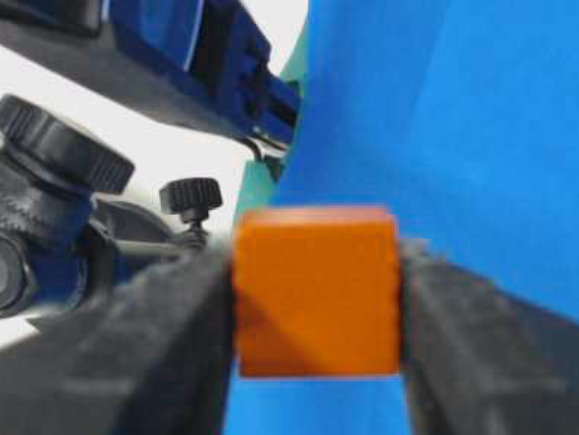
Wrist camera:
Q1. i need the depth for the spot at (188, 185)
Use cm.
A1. 44.0 centimetres.

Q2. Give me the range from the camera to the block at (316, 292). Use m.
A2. 0.133 metres.

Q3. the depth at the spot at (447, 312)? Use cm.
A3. 11.5 centimetres.

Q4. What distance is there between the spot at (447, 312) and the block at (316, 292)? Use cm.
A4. 2.4 centimetres.

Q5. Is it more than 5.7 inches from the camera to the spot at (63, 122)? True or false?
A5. True.

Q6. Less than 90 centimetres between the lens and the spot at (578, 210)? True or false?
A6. True.

